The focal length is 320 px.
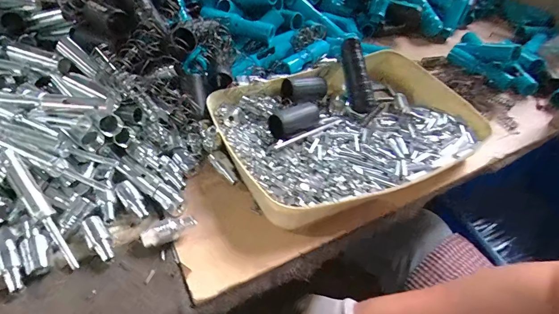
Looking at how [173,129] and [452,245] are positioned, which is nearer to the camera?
[173,129]

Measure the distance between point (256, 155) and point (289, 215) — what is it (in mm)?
80

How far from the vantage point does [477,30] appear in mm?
727

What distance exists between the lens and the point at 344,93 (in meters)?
0.48

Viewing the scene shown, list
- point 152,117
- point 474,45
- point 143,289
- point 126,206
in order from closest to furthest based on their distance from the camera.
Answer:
point 143,289
point 126,206
point 152,117
point 474,45

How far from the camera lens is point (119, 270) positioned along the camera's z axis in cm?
30.9

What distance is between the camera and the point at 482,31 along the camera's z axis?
0.73 metres

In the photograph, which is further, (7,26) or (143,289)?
(7,26)

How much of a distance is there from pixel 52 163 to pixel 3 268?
10.3 cm

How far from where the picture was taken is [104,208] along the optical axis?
341 mm

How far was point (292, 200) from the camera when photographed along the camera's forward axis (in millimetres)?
319

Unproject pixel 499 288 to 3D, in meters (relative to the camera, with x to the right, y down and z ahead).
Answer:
(0.223, 0.134, 0.324)

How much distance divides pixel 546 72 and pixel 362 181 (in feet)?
1.55

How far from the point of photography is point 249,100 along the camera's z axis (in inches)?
17.20

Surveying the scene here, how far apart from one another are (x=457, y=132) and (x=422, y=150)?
7.2cm

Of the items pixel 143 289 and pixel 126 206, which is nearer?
pixel 143 289

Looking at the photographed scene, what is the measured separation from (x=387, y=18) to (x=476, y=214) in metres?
0.47

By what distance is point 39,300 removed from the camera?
0.937 ft

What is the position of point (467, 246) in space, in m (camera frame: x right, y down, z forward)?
(0.290, 0.139, 0.496)

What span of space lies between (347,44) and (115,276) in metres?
0.40

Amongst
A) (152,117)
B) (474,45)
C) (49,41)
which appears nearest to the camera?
(152,117)

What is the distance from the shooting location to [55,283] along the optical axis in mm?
296

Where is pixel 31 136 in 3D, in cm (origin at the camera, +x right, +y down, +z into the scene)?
(-26.5, -2.2, 34.1)
